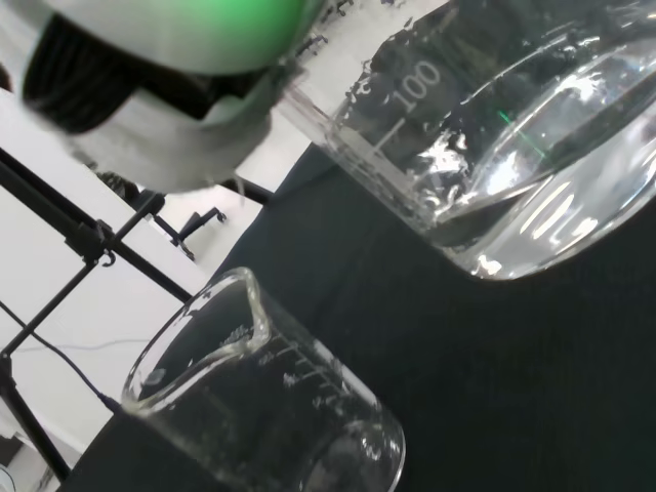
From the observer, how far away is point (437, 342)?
0.973 ft

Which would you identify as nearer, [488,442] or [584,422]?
[584,422]

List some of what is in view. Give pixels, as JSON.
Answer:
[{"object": "held beaker", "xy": [493, 154]}]

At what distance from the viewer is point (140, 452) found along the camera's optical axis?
43.5 cm

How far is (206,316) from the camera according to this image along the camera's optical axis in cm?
24.9

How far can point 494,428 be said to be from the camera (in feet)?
0.773

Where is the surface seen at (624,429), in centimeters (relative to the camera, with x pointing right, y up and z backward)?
(9.3, -5.8, -20.0)

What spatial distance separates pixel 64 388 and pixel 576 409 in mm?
1618

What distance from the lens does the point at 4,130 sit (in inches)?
55.14

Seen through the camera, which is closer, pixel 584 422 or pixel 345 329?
pixel 584 422

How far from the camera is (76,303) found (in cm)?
165.3

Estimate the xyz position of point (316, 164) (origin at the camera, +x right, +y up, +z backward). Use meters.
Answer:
(-0.015, 0.087, -0.659)

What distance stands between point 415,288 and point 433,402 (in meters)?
0.087

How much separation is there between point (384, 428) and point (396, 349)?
0.203 feet

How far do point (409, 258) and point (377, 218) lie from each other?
0.080 m

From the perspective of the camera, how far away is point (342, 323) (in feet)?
1.220

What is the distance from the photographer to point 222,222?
2301 mm

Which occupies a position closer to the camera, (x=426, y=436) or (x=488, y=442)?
(x=488, y=442)
